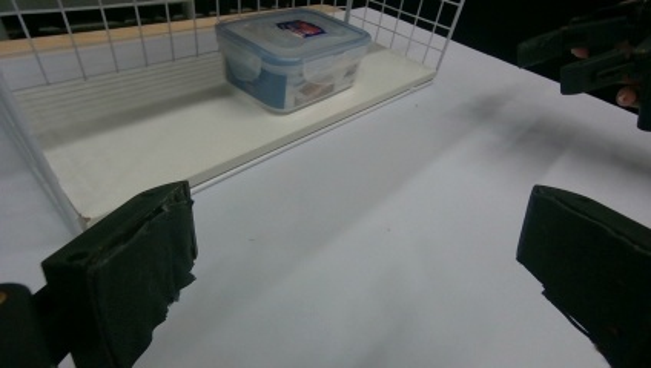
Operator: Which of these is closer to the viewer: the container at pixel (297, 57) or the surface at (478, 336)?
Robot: the surface at (478, 336)
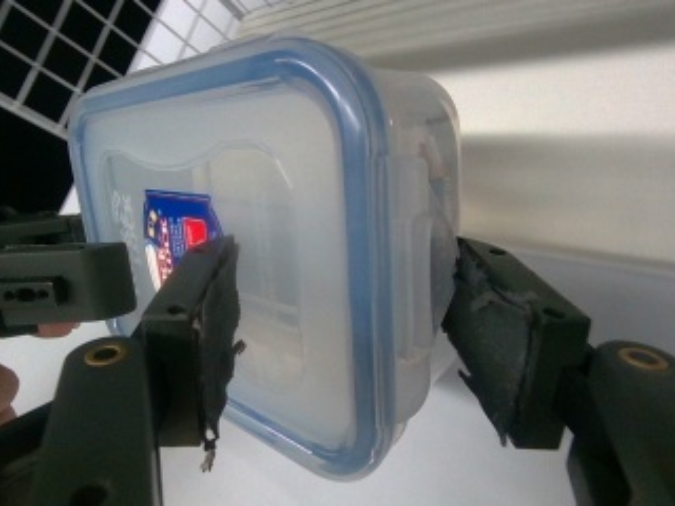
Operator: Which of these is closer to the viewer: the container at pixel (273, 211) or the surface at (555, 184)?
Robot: the container at pixel (273, 211)
